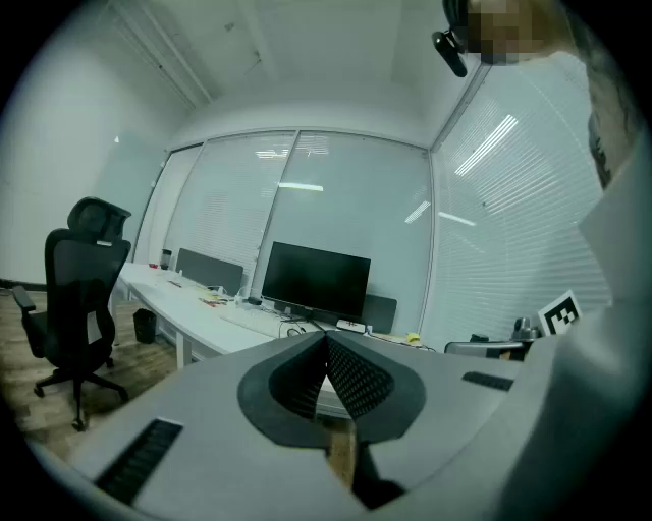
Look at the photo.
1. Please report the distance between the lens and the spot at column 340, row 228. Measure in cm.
About 109.3 cm.
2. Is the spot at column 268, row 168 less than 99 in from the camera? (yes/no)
Yes.
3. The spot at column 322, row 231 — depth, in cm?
About 110.1 cm.
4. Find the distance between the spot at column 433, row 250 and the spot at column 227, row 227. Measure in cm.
About 164.9 cm.
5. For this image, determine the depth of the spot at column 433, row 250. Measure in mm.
About 998 mm.
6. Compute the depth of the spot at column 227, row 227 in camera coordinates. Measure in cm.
About 116.7 cm.
